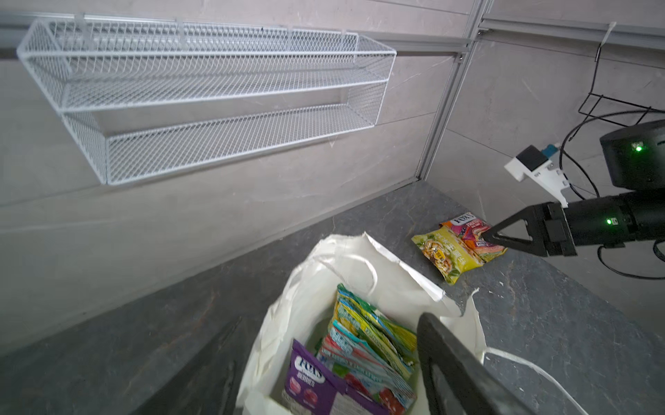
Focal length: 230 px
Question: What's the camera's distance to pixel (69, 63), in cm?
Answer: 24.3

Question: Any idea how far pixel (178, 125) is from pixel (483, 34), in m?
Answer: 0.801

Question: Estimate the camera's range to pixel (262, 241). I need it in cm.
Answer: 58.7

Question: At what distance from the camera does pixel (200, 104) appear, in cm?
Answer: 38.6

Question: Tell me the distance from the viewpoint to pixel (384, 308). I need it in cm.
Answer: 34.2

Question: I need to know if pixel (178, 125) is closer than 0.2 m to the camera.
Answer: no

